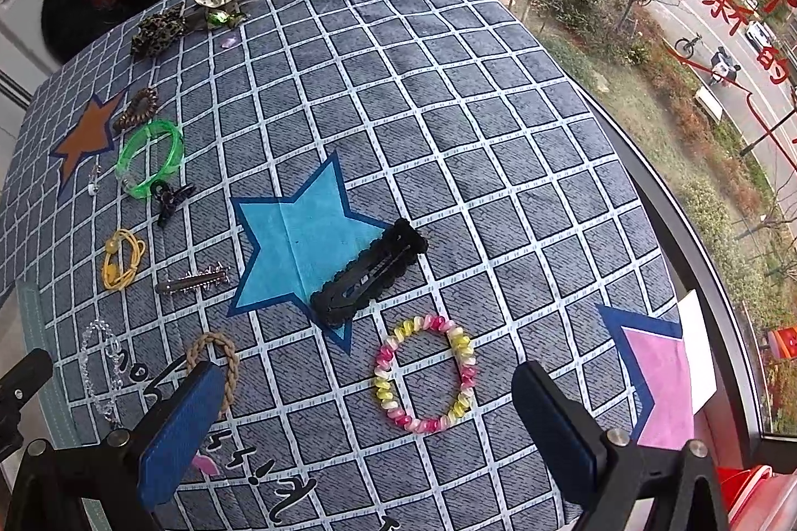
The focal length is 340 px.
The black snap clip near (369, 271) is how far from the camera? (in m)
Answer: I'd estimate 0.22 m.
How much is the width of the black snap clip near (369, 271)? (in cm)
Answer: 3 cm wide.
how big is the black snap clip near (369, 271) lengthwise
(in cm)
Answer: around 8 cm
